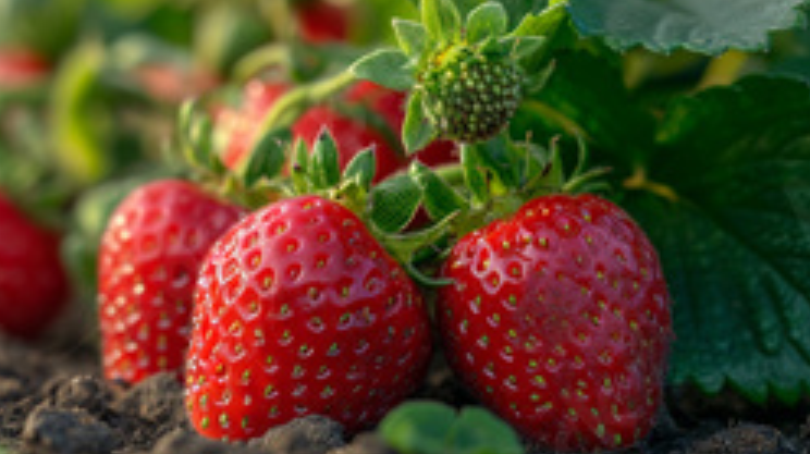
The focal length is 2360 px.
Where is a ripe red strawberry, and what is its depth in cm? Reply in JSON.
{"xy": [560, 321], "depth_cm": 32.9}
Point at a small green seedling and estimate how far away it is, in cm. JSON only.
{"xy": [449, 436], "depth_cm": 31.0}
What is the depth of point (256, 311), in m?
0.329
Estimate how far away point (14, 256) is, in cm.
43.4
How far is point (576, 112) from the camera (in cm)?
35.5
